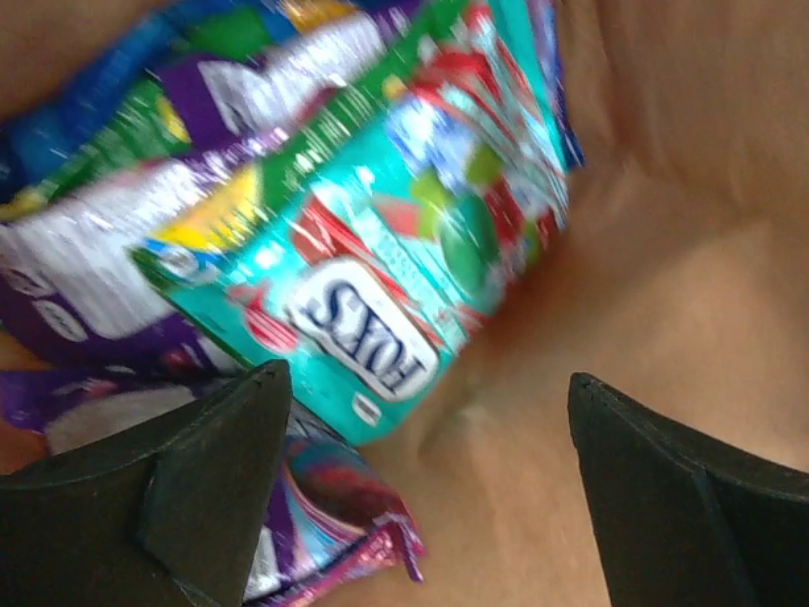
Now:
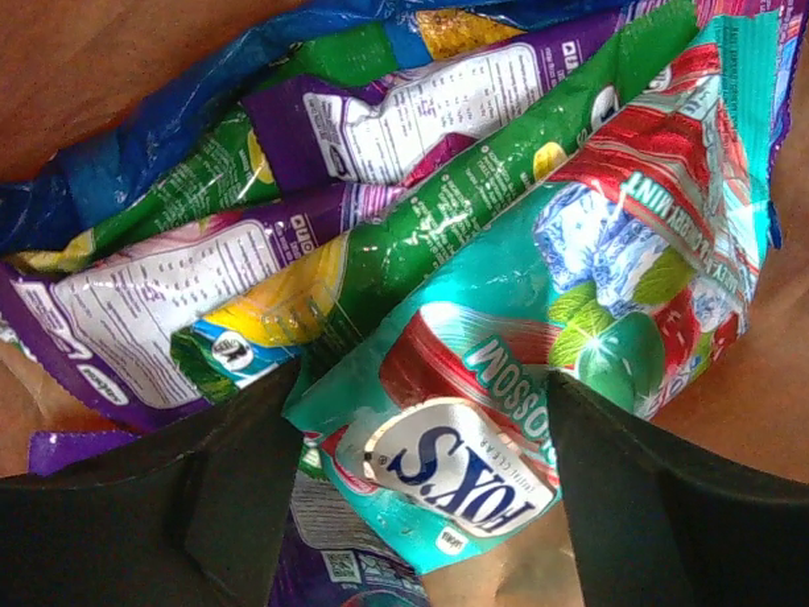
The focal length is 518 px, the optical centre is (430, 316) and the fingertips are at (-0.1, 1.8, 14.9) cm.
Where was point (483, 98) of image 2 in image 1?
[342, 57]
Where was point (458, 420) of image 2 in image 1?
[353, 274]
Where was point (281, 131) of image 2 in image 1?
[189, 98]
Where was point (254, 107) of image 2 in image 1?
[162, 80]
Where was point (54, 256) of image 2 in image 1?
[6, 208]
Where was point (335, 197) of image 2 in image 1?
[240, 141]
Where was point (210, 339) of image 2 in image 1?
[161, 252]
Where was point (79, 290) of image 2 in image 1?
[39, 229]
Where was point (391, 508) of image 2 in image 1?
[309, 369]
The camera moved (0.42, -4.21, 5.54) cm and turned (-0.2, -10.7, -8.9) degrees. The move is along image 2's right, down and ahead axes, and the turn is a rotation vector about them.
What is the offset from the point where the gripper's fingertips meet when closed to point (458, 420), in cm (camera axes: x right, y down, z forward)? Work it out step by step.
Match in image 1: (353, 274)
Lens distortion: small
Without the rotation = (353, 274) rotated by (0.2, 10.7, 8.9) degrees = (457, 269)
Parallax in y = 269 - 420 = -151 px
Pixels from centre = 269 - 316 = -47 px
Depth = (focal length × move down - pixels from centre × move ahead) / parallax = (518 × (-4.21) - (-47) × 5.54) / (-151) = (-2180.78 - (-260.38)) / (-151) = -1920.4 / (-151) = 12.7 cm
Right of the camera = (x - centre x) × depth / focal length = (458 - 430) × 12.7 / 518 = 0.7 cm
Down from the camera = (y - centre y) × depth / focal length = (420 - 316) × 12.7 / 518 = 2.5 cm
Offset = (right, down, depth) - fingertips = (0.7, 2.5, 12.7) - (-0.1, 1.8, 14.9) = (0.8, 0.7, -2.2) cm
Between the fingers? maybe
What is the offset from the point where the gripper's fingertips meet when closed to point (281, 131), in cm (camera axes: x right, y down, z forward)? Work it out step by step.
Match in image 1: (189, 98)
Lens distortion: small
Without the rotation = (189, 98) rotated by (0.2, 10.7, 8.9) degrees = (331, 83)
Parallax in x = 331 - 281 = 50 px
Pixels from centre = 331 - 430 = -99 px
Depth = (focal length × move right - pixels from centre × move ahead) / parallax = (518 × 0.42 - (-99) × 5.54) / 50 = (217.56 - (-548.46)) / 50 = 766.02 / 50 = 15.3 cm
Right of the camera = (x - centre x) × depth / focal length = (281 - 430) × 15.3 / 518 = -4.4 cm
Down from the camera = (y - centre y) × depth / focal length = (131 - 316) × 15.3 / 518 = -5.5 cm
Offset = (right, down, depth) - fingertips = (-4.4, -5.5, 15.3) - (-0.1, 1.8, 14.9) = (-4.3, -7.3, 0.4) cm
Between the fingers? no
